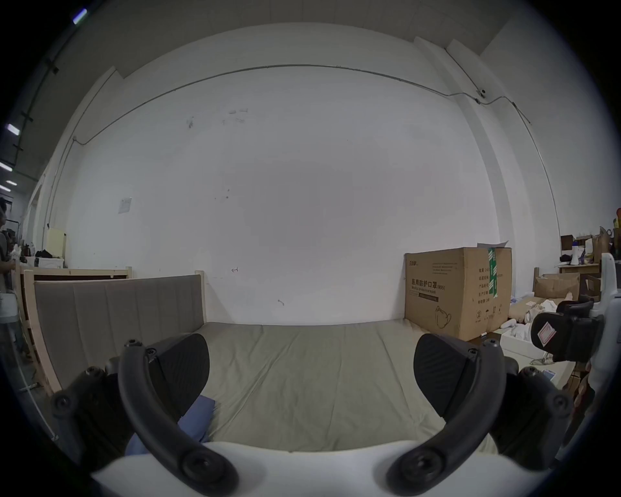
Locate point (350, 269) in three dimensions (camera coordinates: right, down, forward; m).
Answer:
(0.276, 0.143, 1.273)

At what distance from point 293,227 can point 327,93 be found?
56.72 inches

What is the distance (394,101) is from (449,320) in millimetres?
2117

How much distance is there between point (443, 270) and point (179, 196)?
1.972 metres

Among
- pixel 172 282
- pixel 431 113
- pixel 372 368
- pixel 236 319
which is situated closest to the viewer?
pixel 372 368

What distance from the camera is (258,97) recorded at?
137.7 centimetres

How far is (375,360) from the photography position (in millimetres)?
671

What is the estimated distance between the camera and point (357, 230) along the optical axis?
1.300 m

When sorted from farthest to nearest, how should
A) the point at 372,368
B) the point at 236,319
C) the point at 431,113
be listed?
1. the point at 431,113
2. the point at 236,319
3. the point at 372,368

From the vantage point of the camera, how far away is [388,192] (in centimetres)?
133.9

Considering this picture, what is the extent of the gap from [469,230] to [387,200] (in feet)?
3.180

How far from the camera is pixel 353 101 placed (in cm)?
141.6

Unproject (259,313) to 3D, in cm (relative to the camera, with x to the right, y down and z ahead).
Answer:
(-36.3, 45.1, 121.5)

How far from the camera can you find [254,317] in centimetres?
121.0

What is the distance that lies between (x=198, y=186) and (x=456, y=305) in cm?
192.6

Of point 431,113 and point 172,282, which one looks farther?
point 431,113

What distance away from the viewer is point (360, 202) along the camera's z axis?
1320 mm

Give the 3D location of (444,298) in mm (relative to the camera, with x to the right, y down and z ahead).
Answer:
(733, 268, 816)

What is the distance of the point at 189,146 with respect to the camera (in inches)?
51.19

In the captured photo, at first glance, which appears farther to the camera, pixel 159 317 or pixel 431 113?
pixel 431 113

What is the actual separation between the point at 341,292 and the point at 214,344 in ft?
2.869

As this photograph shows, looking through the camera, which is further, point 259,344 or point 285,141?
point 285,141

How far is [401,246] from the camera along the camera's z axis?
1.307 metres
